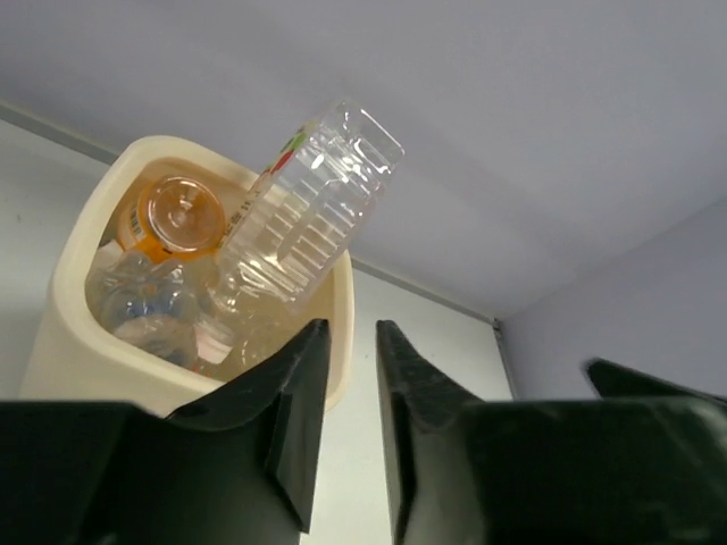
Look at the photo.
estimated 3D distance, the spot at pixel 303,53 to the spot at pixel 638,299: 0.78 m.
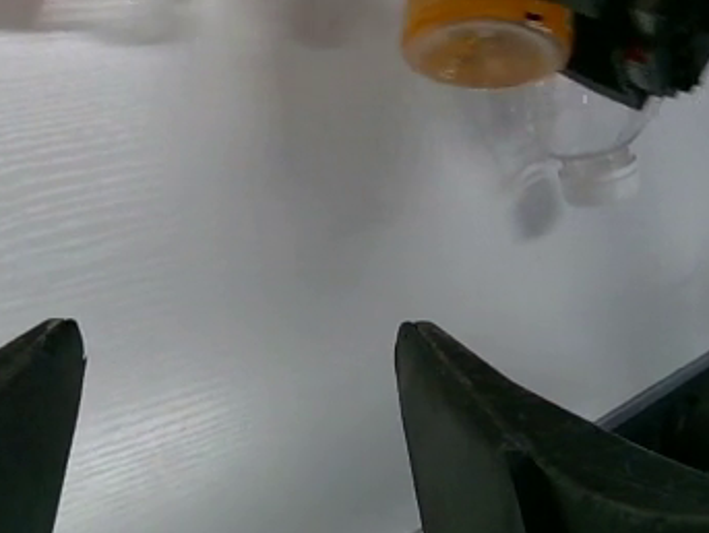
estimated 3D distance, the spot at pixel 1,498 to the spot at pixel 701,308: 0.59 m.
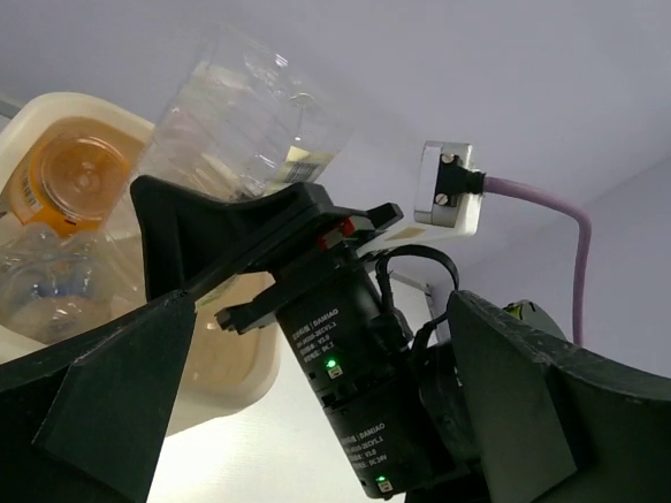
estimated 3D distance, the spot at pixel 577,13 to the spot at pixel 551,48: 0.05 m.
